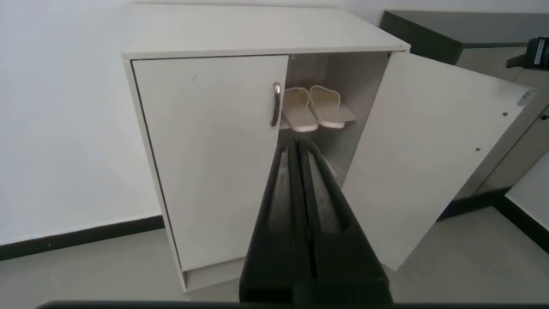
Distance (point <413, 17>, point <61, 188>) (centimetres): 118.2
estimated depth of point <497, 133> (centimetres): 55.5
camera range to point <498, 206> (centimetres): 146.0
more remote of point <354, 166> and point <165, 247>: point <165, 247>
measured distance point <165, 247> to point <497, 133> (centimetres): 107.1
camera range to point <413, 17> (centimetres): 78.7
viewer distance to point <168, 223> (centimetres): 65.8
